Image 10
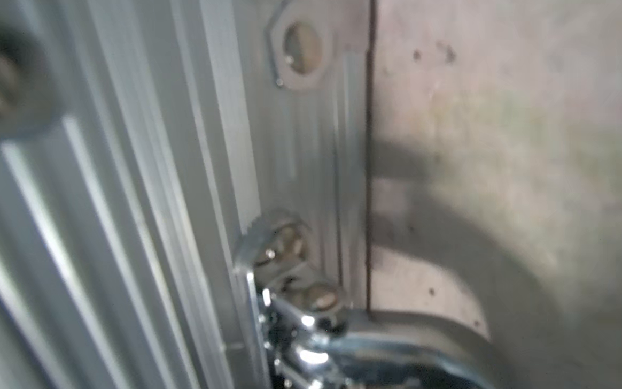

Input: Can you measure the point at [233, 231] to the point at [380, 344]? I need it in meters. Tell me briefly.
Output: About 0.03 m, straight-line.
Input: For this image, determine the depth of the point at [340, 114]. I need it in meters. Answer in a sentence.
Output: The camera is 0.06 m from the point at [340, 114].
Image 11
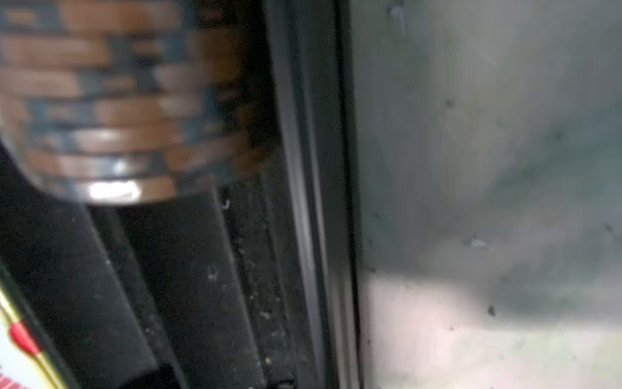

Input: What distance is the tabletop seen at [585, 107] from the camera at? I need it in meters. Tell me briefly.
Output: Depth: 0.07 m.
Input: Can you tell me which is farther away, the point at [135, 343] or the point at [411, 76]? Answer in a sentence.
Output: It's the point at [135, 343].
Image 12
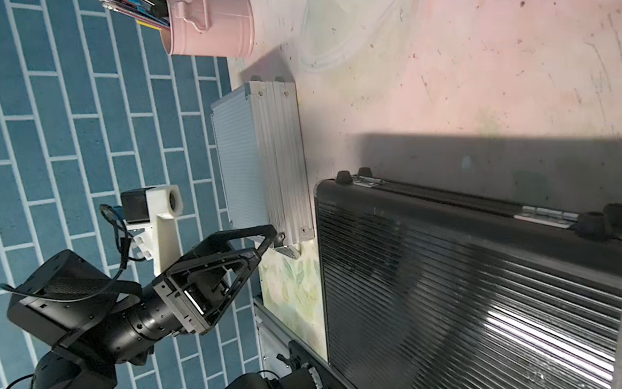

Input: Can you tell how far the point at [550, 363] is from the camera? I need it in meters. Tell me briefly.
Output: 0.16 m, roughly.
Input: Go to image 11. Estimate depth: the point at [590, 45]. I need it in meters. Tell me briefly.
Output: Somewhere near 0.07 m.
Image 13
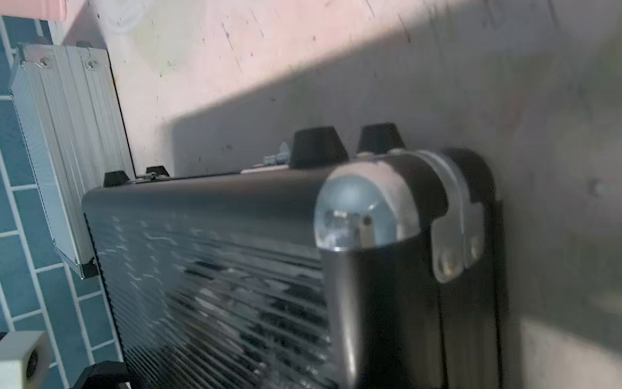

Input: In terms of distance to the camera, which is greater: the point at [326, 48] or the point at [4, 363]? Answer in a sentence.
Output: It would be the point at [4, 363].
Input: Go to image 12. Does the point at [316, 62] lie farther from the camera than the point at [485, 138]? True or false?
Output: true
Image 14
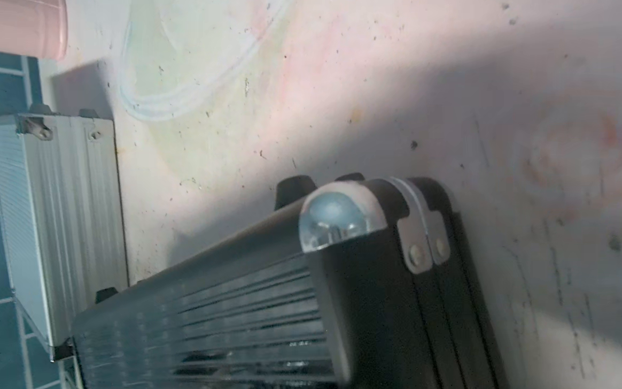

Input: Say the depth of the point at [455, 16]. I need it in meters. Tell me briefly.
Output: 0.12 m from the camera.
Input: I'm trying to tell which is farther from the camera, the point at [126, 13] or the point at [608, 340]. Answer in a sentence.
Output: The point at [126, 13] lies farther out.
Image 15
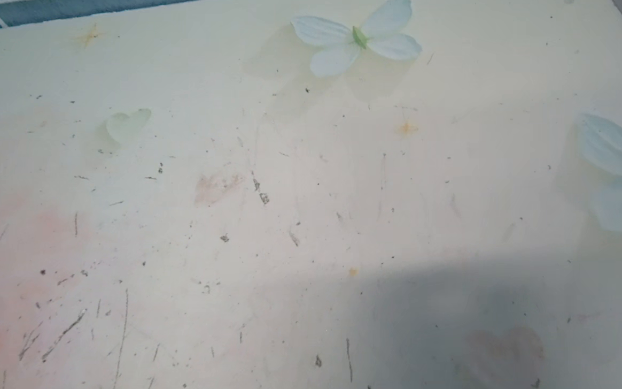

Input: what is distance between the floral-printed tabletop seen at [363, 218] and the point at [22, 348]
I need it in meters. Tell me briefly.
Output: About 0.19 m.
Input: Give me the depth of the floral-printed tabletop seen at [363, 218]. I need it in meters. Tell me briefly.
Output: Roughly 0.21 m from the viewpoint.
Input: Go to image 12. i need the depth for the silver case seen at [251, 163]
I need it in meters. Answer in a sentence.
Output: Its depth is about 0.51 m.
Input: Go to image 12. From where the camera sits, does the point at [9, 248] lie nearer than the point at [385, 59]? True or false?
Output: false
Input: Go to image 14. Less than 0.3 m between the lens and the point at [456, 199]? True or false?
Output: true
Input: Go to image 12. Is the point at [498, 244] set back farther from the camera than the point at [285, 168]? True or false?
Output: false
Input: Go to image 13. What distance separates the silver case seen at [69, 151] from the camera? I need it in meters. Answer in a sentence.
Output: The depth is 0.39 m.
